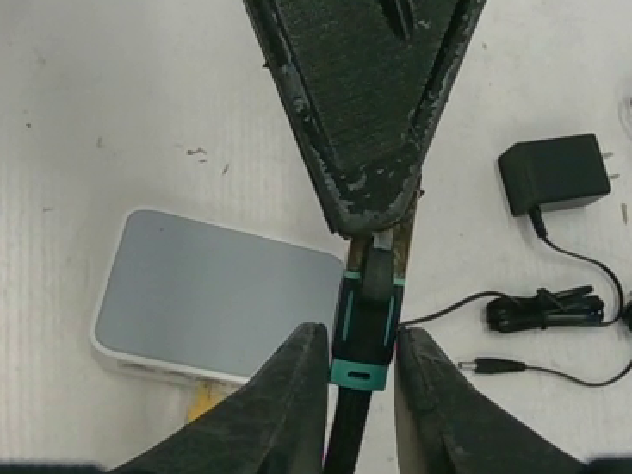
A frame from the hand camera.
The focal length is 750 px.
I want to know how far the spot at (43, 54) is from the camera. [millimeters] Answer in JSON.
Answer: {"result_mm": 363}
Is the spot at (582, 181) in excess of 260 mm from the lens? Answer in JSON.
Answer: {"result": true}
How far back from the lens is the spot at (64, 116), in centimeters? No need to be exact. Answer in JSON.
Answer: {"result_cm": 36}
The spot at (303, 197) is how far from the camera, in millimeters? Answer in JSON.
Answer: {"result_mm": 373}
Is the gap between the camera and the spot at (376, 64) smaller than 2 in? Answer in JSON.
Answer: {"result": false}
